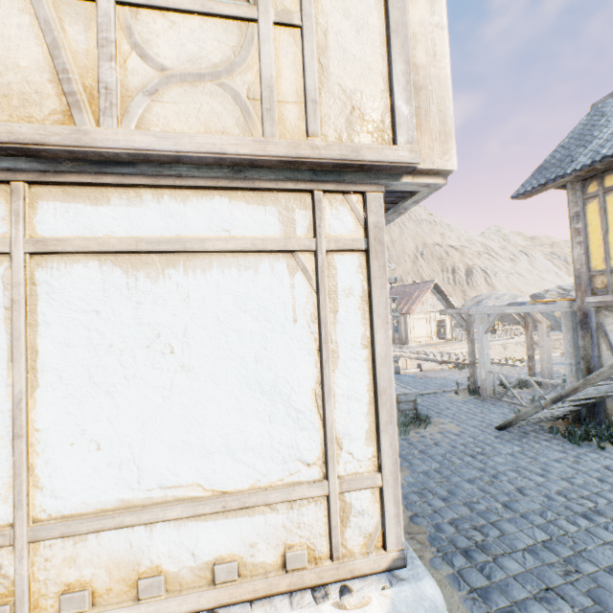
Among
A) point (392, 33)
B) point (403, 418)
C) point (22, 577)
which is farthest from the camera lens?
point (403, 418)

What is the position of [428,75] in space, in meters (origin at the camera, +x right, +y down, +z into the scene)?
(0.95, -1.80, 2.38)

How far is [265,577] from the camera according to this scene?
83.6 inches

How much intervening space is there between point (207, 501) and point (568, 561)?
4225mm

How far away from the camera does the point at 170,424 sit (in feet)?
6.88

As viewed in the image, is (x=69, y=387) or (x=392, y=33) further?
(x=392, y=33)

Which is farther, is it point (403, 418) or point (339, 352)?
point (403, 418)

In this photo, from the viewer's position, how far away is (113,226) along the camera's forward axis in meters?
2.09

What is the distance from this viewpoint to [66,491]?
196cm

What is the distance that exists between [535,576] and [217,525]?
3.61 metres

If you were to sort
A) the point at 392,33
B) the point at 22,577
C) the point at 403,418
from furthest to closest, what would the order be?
the point at 403,418
the point at 392,33
the point at 22,577

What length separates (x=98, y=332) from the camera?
2.04 m

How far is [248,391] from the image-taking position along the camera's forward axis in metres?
2.20

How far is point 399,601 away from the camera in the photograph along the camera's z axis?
2.09m

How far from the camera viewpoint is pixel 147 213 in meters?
2.14

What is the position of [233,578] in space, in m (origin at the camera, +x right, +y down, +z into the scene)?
(-0.50, 1.85, 2.08)

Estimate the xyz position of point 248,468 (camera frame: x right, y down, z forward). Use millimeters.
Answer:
(-412, 1154, 2178)

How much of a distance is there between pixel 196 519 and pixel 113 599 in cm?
67

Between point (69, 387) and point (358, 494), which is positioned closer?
point (69, 387)

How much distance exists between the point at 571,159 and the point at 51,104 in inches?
383

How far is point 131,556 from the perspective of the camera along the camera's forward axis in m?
2.02

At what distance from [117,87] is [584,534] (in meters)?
6.67

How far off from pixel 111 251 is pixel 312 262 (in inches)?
54.4
